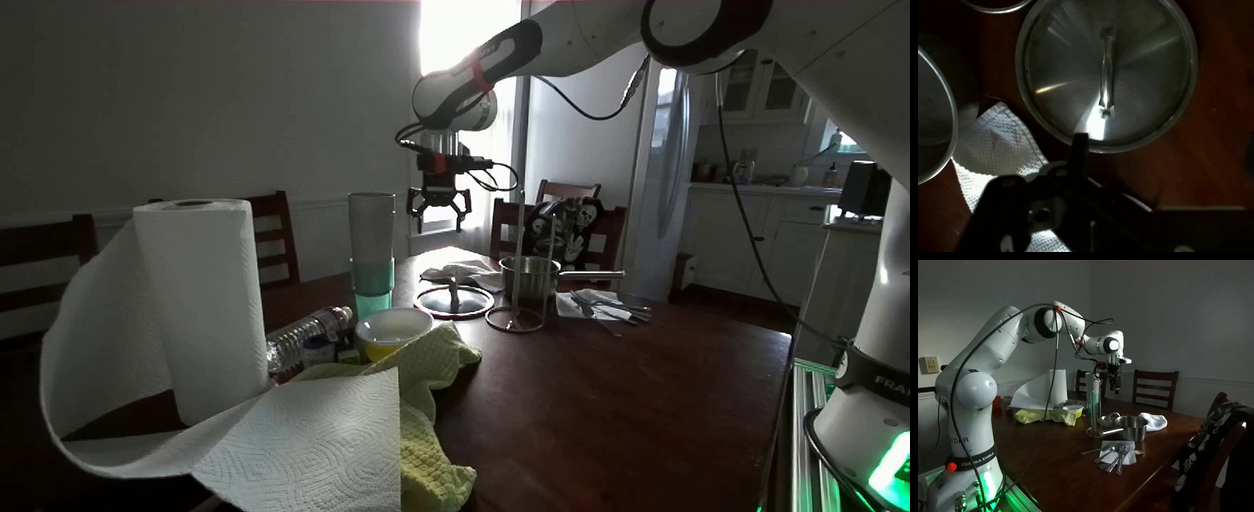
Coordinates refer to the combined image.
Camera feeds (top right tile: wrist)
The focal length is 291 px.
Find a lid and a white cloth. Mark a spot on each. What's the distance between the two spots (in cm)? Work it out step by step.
Lid: pixel (1147, 72), depth: about 31.6 cm
White cloth: pixel (996, 144), depth: about 34.4 cm
Offset in the image plane: about 19.3 cm
Depth offset = 34.4 - 31.6 = 2.8 cm
Total distance = sqrt(offset in the image plane^2 + depth offset^2) = sqrt(19.3^2 + 2.8^2) = 19.5 cm
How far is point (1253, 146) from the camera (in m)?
0.153
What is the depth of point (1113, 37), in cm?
30.3
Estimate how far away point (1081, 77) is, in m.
0.318
